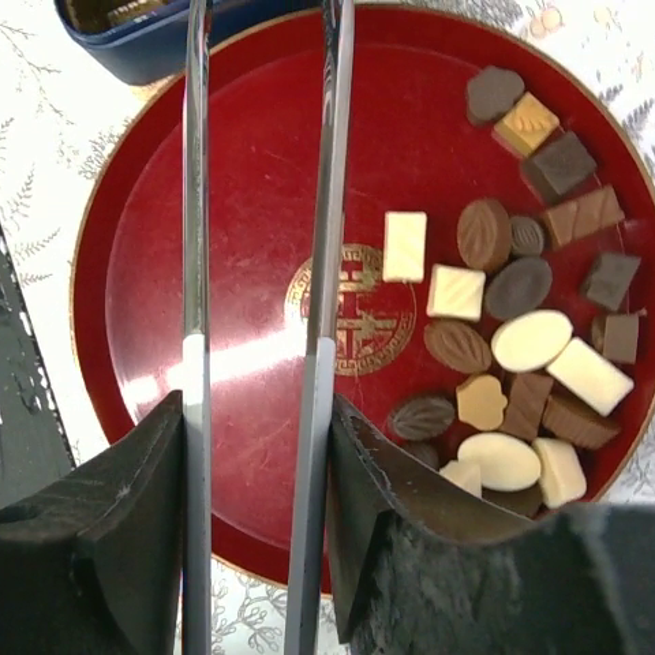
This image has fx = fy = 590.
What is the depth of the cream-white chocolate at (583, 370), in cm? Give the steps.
Real span ≈ 3.6 cm
Opposite edges: (561, 352), (619, 401)
Span in pixels = √((619 - 561)² + (401 - 352)²) = 76 px
Distance = focal length × real span / span in pixels = 590 × 3.6 / 76 = 27.9 cm
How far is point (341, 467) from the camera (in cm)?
10.8
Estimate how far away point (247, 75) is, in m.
0.320
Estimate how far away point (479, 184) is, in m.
0.304
